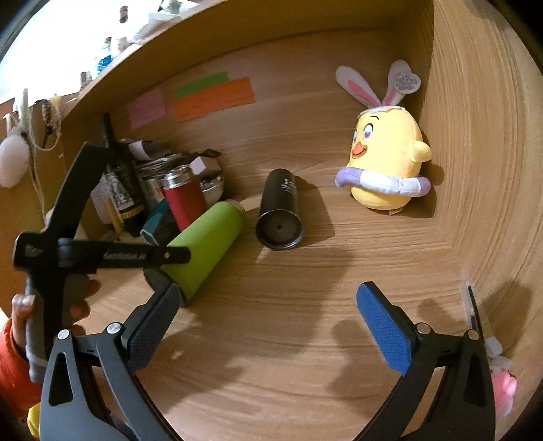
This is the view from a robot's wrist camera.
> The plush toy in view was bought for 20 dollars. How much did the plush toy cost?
The plush toy cost 20 dollars.
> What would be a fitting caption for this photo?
A gripper reaches over a wooden surface scattered with household items and a plush toy.
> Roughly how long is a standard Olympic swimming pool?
50 metres
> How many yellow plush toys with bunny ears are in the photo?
There is one yellow plush toy with bunny ears.
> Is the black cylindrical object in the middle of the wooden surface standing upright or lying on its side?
It is lying on its side.
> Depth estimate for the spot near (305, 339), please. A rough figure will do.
17 centimetres.
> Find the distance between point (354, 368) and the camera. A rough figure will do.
13 centimetres.
